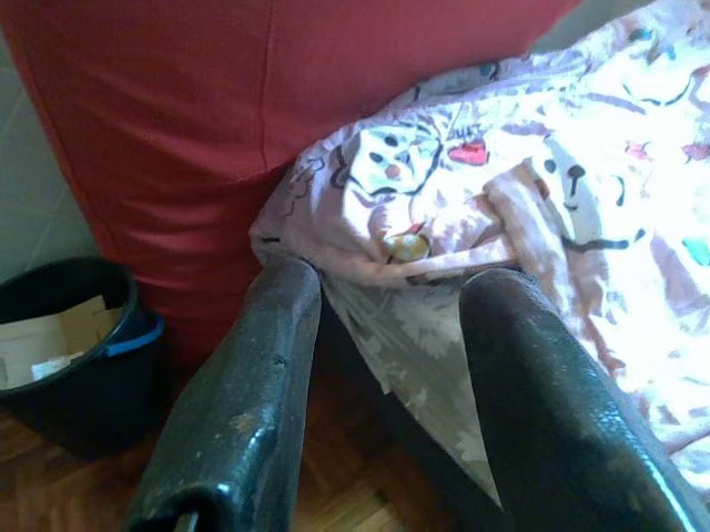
**How far is the spot at x=253, y=254 from me, looking through this camera? A rough figure will do. Spell it out.**
Eight hundred seventy millimetres.

**camera-to-spot at x=61, y=237 minus camera-to-spot at x=419, y=349? A rough figure will do. Spell it out.**
Two hundred ninety-six millimetres.

**What distance is the spot at x=476, y=62 from the camera at? A rough figure will do. Spell it out.**
Eight hundred sixty-seven millimetres.

